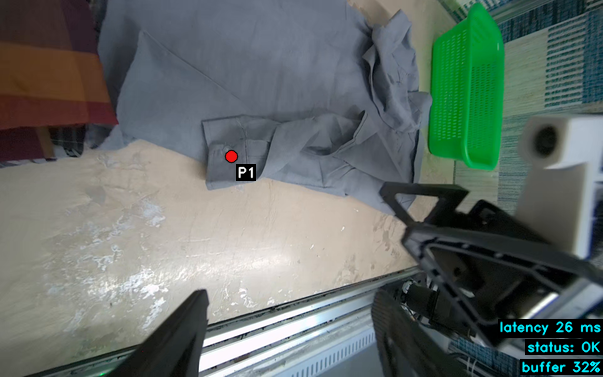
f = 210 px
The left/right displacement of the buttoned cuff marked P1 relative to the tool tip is 7.3 cm left.
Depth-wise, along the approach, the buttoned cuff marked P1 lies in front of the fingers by 20.6 cm.
